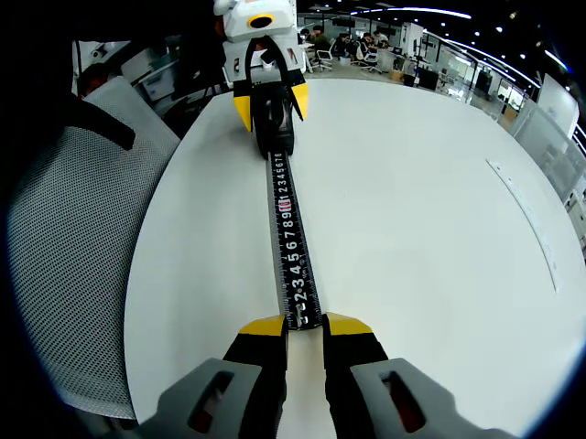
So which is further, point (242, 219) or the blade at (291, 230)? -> Point (242, 219), it's more distant.
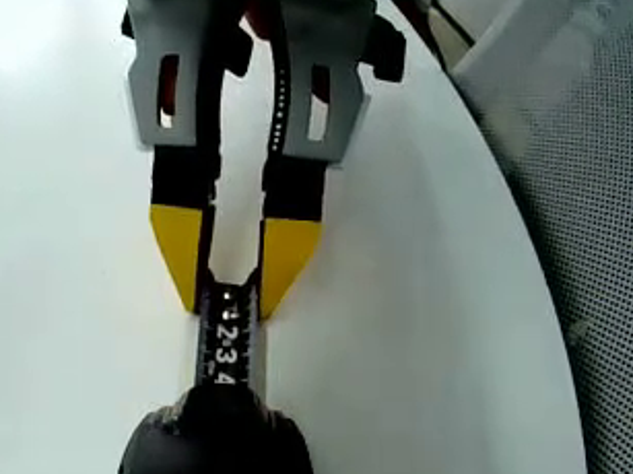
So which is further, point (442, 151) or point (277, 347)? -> Point (442, 151), it's more distant.
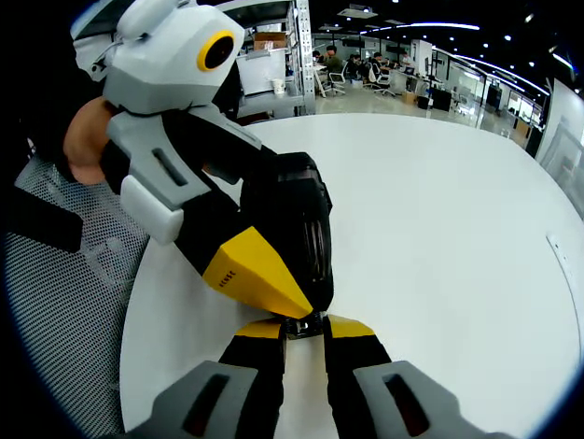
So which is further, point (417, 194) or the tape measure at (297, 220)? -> Point (417, 194), it's more distant.
